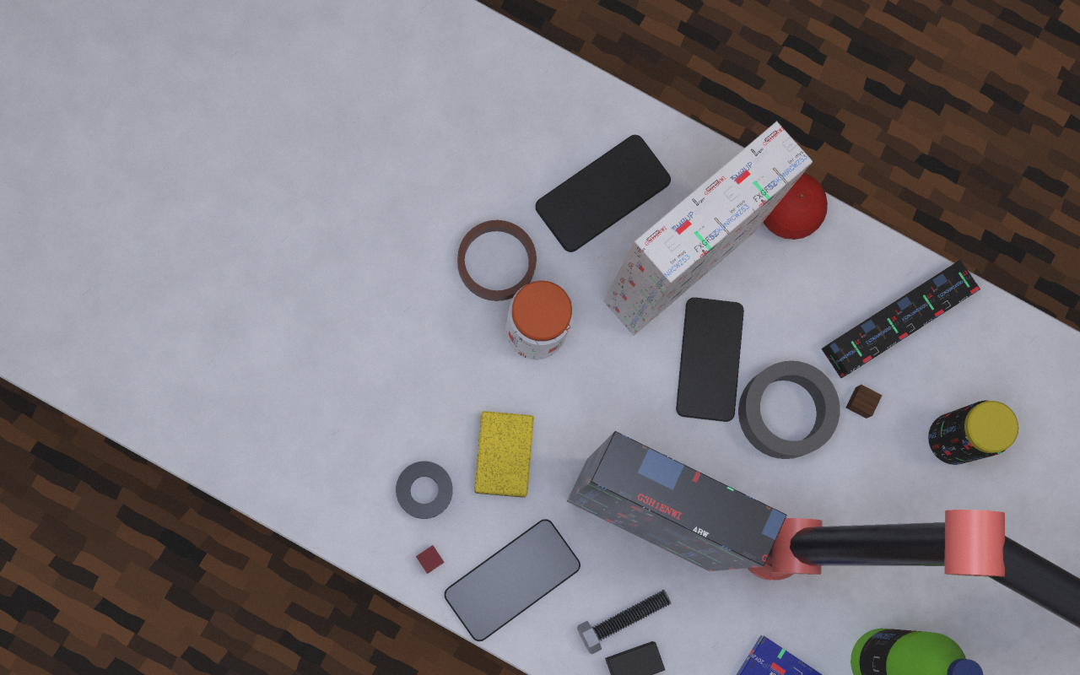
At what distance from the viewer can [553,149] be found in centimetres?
188.1

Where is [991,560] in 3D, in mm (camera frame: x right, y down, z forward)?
(399, 197, 1389)

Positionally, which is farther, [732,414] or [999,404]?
[732,414]

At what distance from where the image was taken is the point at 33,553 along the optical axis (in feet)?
7.83

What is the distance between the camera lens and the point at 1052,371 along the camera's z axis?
1.87m

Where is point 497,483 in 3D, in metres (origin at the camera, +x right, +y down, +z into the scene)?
(-0.048, 0.166, 1.782)

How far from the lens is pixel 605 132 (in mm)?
1888

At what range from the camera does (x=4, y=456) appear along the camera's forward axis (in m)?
2.41

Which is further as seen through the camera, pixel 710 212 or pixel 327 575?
pixel 327 575

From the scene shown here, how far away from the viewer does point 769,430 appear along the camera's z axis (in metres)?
1.79

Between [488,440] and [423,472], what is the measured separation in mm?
84

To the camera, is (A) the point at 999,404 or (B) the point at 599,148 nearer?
(A) the point at 999,404

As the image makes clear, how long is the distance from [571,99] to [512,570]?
0.56 metres

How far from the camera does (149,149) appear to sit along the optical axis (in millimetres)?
1854

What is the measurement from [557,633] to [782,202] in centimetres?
55.8

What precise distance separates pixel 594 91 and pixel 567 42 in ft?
2.27

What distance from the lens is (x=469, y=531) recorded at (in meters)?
1.80
